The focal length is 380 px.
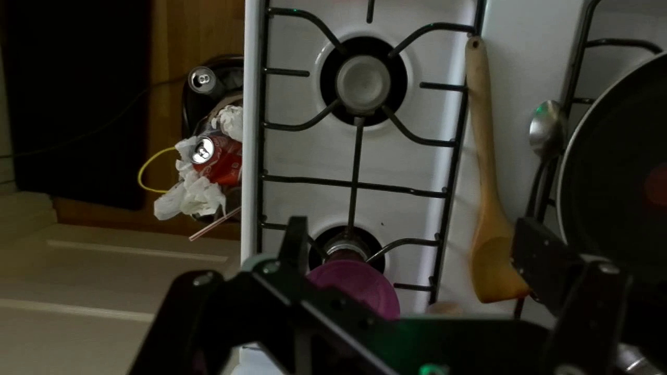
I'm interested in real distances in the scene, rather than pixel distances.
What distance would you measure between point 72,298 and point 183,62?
2.724ft

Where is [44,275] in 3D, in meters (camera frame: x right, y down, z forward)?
(-0.904, 0.271, 1.186)

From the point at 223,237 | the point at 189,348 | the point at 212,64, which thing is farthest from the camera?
the point at 223,237

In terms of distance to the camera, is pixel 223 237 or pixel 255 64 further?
pixel 223 237

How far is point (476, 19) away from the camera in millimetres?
402

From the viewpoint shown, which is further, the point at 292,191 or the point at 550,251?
the point at 292,191

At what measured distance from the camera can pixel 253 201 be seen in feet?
1.530

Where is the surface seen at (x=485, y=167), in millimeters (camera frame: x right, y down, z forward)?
(165, -23, 422)

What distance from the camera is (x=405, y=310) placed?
1.658 feet

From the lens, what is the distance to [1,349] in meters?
0.897

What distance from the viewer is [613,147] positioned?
372 millimetres

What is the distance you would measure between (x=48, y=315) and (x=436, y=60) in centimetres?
115.8

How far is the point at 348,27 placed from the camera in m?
0.428

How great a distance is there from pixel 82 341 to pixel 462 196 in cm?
98.2

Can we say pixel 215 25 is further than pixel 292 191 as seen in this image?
Yes

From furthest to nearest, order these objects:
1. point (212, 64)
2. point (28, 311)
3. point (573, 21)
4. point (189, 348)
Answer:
point (28, 311) > point (212, 64) > point (573, 21) > point (189, 348)

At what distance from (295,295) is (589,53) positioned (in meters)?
0.441

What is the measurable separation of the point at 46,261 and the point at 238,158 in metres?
0.976

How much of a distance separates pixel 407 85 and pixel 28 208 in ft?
5.292

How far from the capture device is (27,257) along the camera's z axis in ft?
4.197

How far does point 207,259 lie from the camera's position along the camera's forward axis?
1.368 metres

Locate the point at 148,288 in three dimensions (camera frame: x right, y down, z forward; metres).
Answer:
(-0.574, 0.305, 1.169)

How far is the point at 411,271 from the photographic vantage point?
496 millimetres
